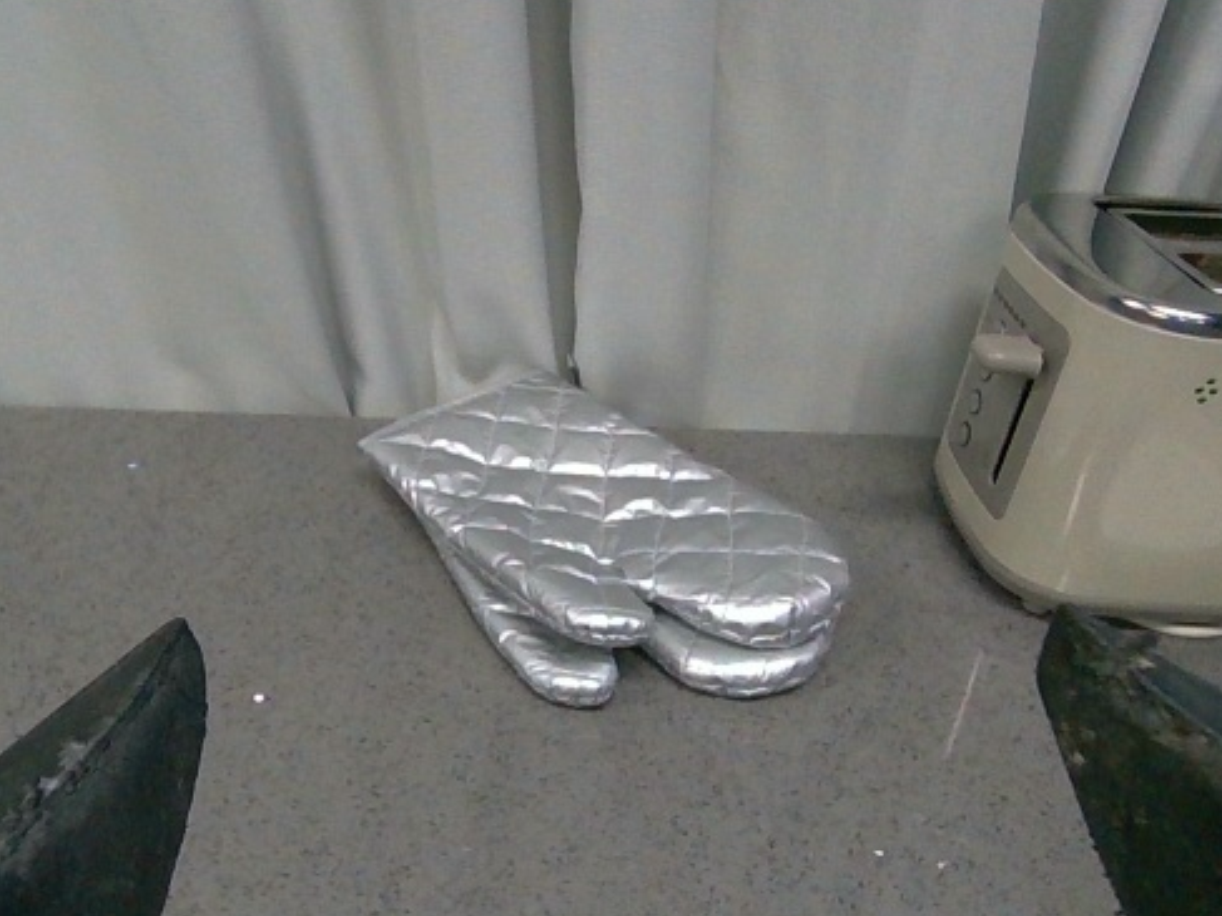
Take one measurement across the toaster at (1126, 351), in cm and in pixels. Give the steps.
Physical size: about 22.5 cm
Endpoints: (1126, 202), (1126, 616)
Apparent size = 616 - 202 = 414 px
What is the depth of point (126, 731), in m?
0.08
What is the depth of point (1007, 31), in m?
0.54
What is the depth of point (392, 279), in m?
0.65
